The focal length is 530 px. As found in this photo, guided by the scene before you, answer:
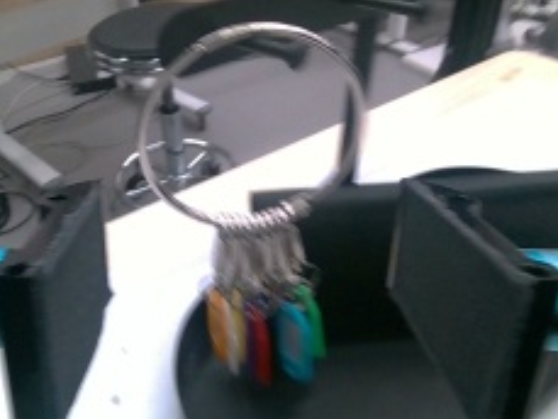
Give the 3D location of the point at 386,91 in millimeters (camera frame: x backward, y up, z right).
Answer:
(-2011, 432, 383)

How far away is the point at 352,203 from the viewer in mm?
265

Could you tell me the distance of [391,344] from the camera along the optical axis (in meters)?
0.314

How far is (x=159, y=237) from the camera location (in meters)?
0.389

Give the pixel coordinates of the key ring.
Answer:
(249, 125)

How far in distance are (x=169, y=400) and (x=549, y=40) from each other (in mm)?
1984

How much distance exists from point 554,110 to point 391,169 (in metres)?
0.193

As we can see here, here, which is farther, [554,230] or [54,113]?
[54,113]

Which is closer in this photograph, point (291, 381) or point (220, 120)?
point (291, 381)

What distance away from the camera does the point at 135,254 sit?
0.373 metres

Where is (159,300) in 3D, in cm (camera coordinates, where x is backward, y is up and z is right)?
(-33.5, -5.9, -7.8)

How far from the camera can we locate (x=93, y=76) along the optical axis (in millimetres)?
2035

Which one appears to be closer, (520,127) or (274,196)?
(274,196)

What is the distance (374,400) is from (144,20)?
102.4 centimetres

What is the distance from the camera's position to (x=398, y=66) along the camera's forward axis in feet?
7.152

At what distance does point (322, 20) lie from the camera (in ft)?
0.739

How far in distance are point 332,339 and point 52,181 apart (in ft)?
4.293

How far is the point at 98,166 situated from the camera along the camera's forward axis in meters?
1.590
